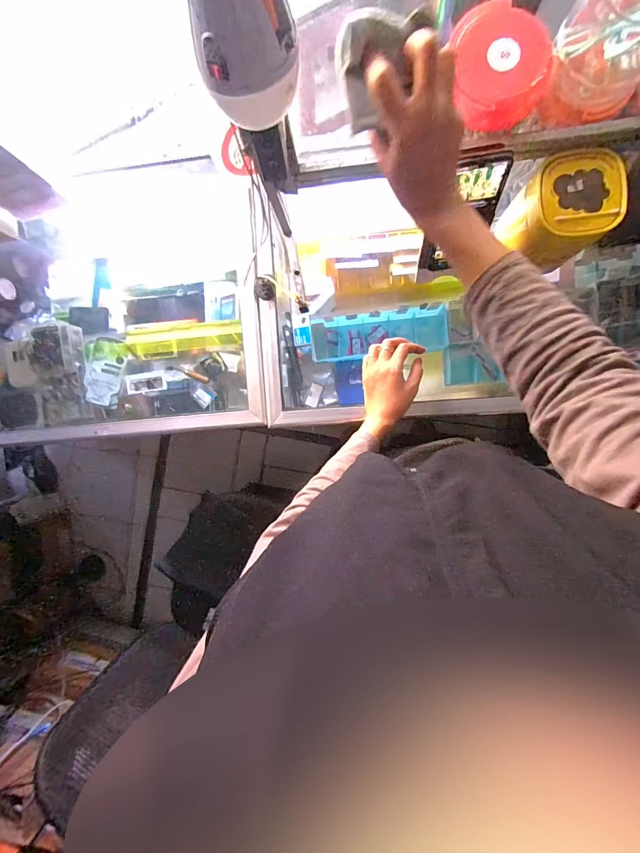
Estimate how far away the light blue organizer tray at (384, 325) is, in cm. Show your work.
Edge pixels: (311, 341), (448, 326)
Physical size ≈ 28.1 cm
Size in pixels = √((448 − 311)² + (341 − 326)²) = 138 px
Focal length ≈ 360 px
Depth = focal length × physical size ÷ size in pixels = 360 × 28.1 ÷ 138 = 73.3 cm
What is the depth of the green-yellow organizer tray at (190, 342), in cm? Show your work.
Edge pixels: (125, 345), (241, 331)
Physical size ≈ 25.8 cm
Size in pixels = √((241 − 125)² + (345 − 331)²) = 117 px
Depth = focal length × physical size ÷ size in pixels = 360 × 25.8 ÷ 117 = 79.4 cm
